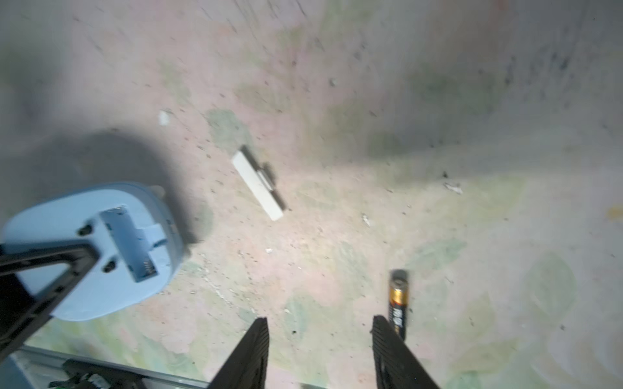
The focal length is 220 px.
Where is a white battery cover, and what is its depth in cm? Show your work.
Pixel: (258, 185)
Opposite edges: (236, 152), (281, 216)
Size in pixels = √((281 - 236)² + (216 - 152)²) = 78 px
Physical size ≈ 6.0 cm
Depth = focal length · physical size / size in pixels = 220 · 6.0 / 78 = 16.9 cm
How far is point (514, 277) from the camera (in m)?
0.147
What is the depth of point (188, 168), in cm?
19.6
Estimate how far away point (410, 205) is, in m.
0.152
